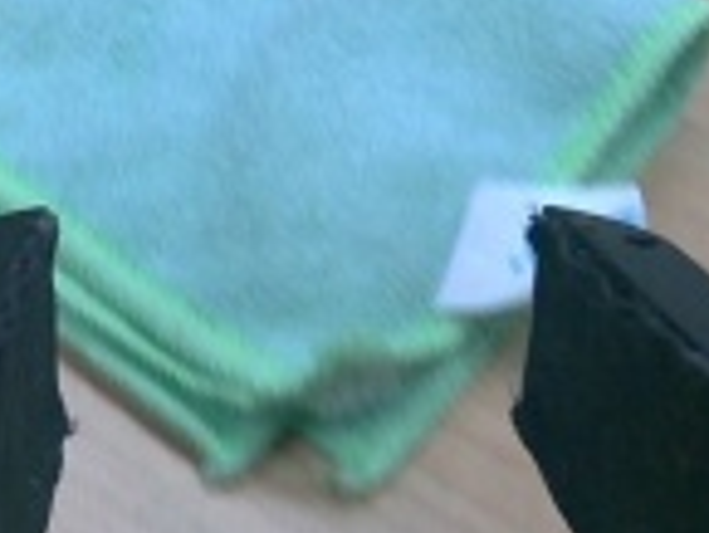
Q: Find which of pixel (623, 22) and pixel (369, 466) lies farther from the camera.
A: pixel (623, 22)
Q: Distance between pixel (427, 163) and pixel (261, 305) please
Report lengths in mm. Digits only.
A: 39
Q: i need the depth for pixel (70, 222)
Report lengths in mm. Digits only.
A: 171
